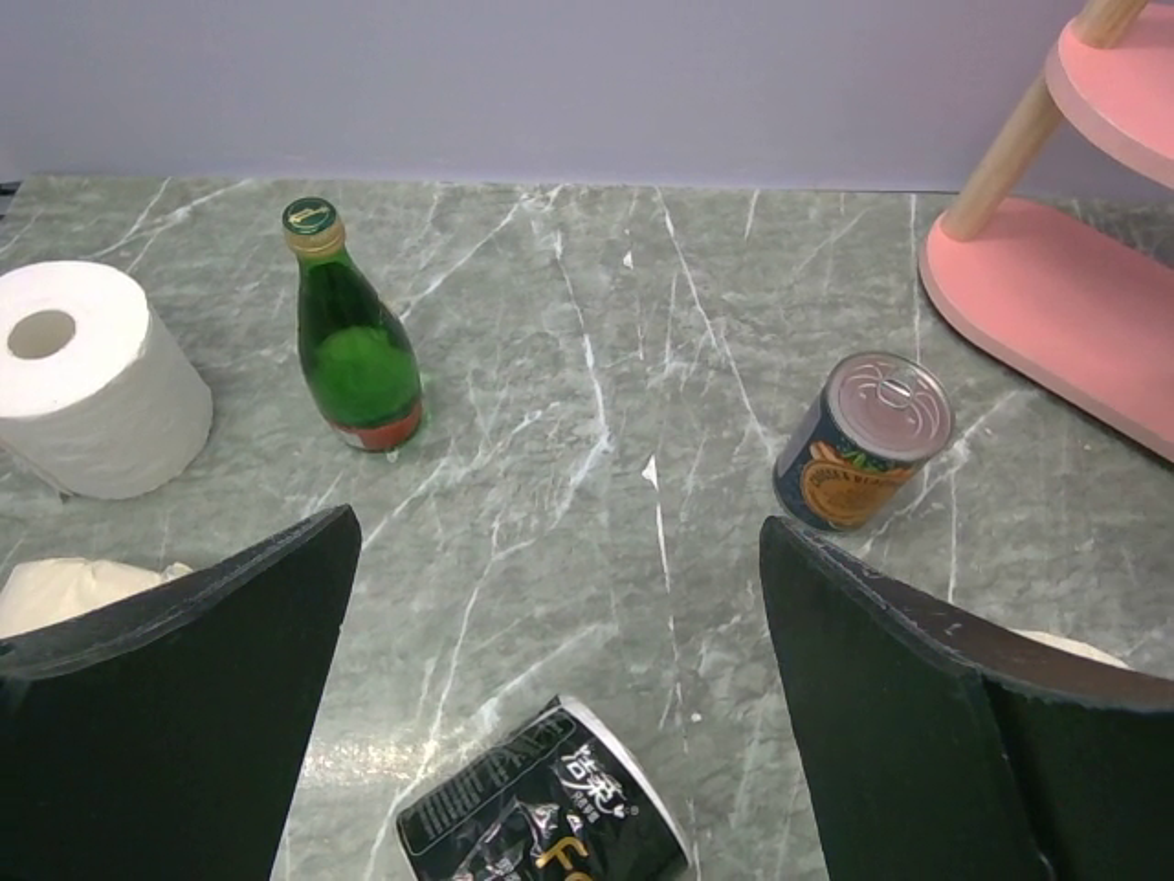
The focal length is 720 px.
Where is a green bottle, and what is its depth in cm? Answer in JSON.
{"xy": [360, 371], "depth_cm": 41.4}
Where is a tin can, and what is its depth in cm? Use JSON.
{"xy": [877, 421], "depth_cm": 40.3}
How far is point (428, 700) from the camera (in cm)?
41.2
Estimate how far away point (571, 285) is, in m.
0.574
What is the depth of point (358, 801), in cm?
38.5
